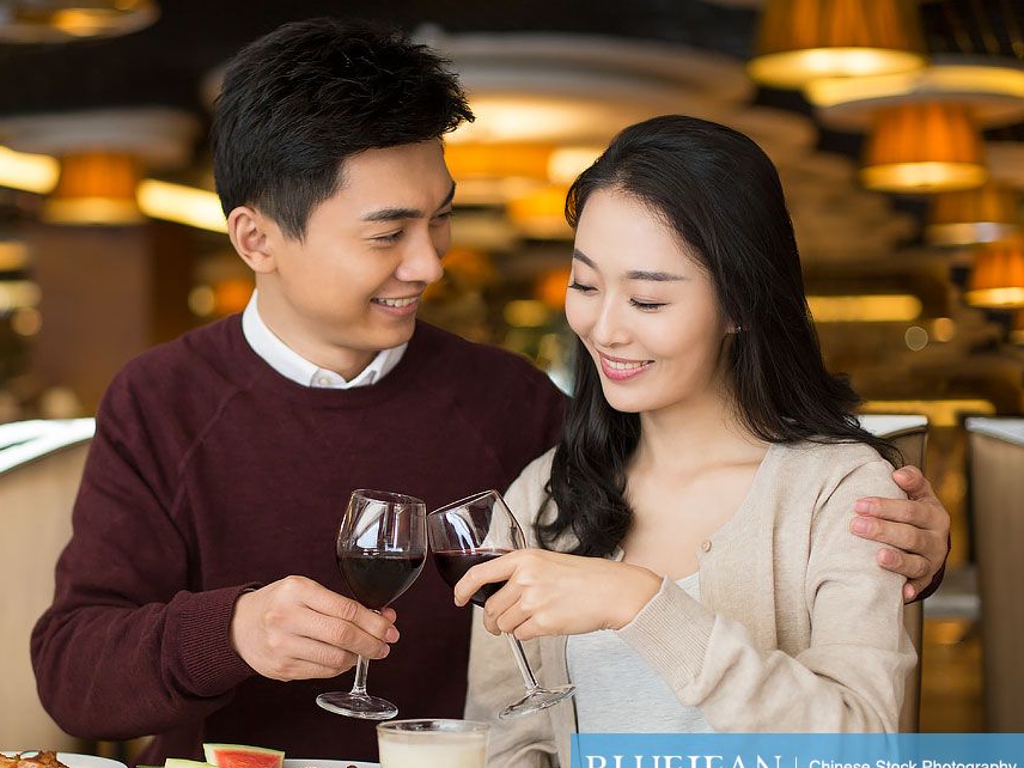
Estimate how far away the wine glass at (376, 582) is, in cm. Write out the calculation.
Endpoints: (391, 491), (353, 718)
Real size ≈ 22.6 cm
Size in the image = √((391 − 353)² + (718 − 491)²) = 230 px
Focal length ≈ 1600 px
Distance from the camera = focal length × real size / size in the image = 1600 × 22.6 / 230 = 157.2 cm
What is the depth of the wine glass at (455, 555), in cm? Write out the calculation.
Endpoints: (460, 500), (544, 709)
Real size ≈ 22.4 cm
Size in the image = √((544 − 460)² + (709 − 500)²) = 225 px
Distance from the camera = focal length × real size / size in the image = 1600 × 22.4 / 225 = 159.3 cm
